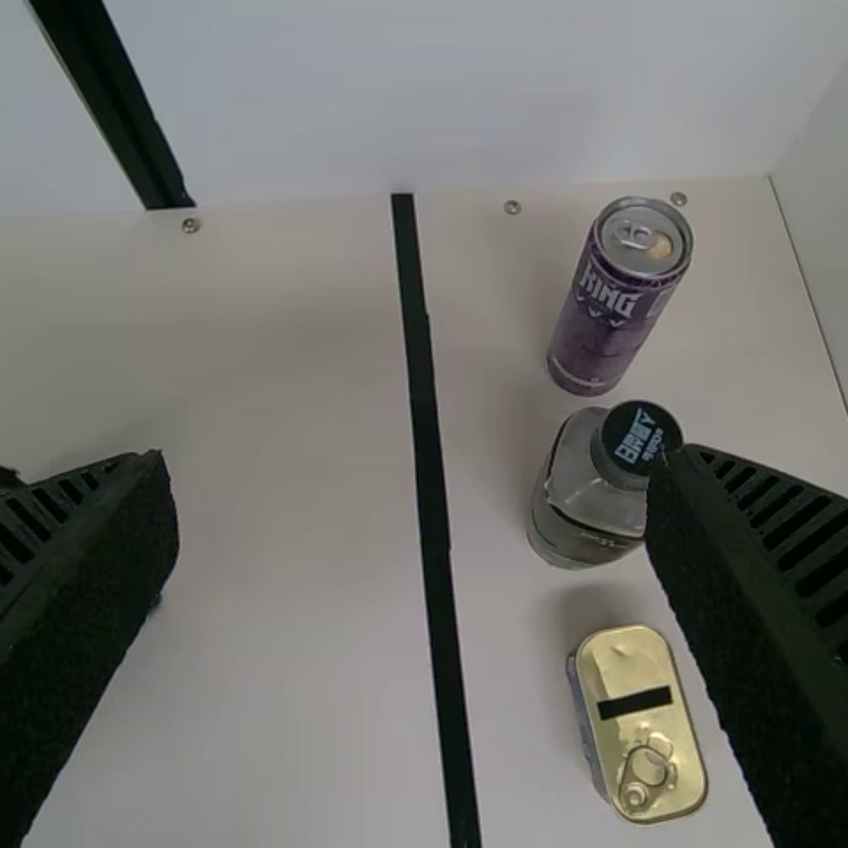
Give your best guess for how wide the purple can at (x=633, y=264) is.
5.4 cm.

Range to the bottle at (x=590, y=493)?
33.9 cm.

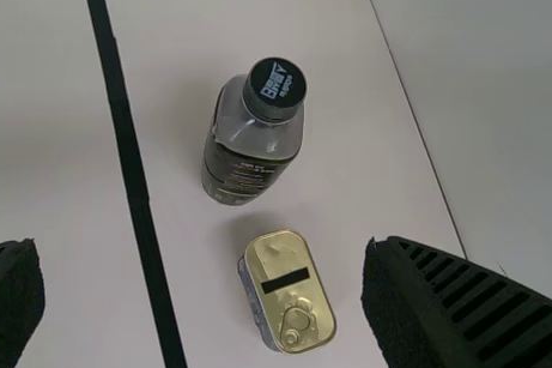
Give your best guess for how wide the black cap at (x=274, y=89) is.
4.1 cm.

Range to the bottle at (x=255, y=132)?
32.4 cm.

